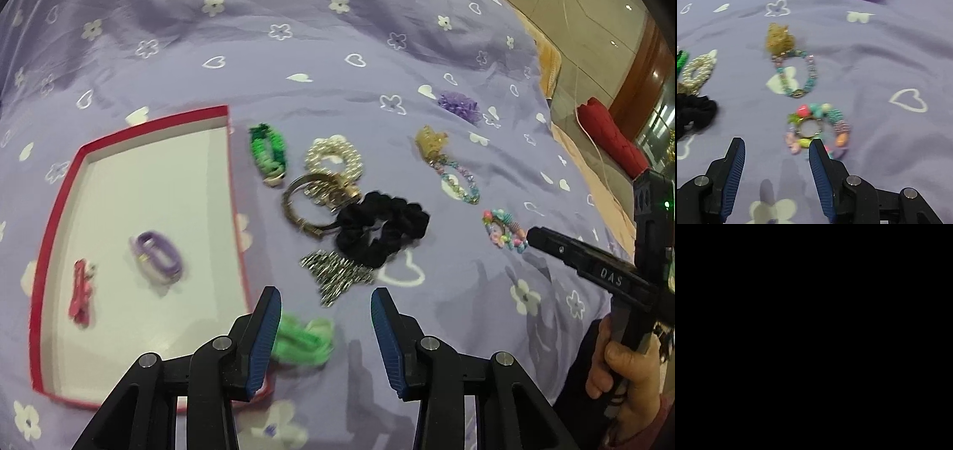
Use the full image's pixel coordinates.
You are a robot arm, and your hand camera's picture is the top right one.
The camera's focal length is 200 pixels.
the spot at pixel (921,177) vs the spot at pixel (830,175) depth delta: 0.05 m
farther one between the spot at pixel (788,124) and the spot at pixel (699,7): the spot at pixel (699,7)
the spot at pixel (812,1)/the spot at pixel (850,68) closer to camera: the spot at pixel (850,68)
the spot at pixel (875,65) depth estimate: 0.21 m
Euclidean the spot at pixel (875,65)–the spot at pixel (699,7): 0.42 m
